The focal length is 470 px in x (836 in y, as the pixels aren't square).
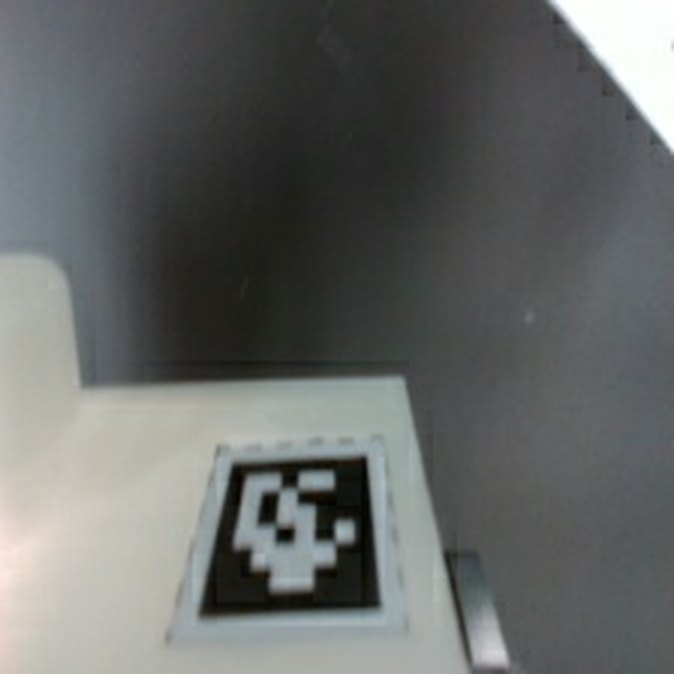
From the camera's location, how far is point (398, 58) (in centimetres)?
12.2

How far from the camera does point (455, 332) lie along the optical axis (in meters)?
0.138

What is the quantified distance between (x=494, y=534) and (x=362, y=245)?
6.9 cm

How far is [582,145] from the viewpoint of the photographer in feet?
0.422

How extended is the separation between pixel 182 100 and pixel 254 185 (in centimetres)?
2.1

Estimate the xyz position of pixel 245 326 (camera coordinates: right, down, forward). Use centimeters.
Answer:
(-2.7, -0.1, 13.4)

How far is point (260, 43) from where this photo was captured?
0.120m

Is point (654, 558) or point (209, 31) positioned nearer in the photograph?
point (209, 31)

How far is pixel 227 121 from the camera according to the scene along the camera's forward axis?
12.3cm

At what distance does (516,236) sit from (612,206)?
1.06 inches

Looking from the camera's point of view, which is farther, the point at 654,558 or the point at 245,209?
the point at 654,558

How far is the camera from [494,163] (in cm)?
12.9

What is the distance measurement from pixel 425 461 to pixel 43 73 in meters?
0.119

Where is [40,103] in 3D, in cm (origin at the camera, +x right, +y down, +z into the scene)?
(-7.6, -3.2, 12.0)

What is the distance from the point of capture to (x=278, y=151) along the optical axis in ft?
0.411

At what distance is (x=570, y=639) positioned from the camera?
161 mm
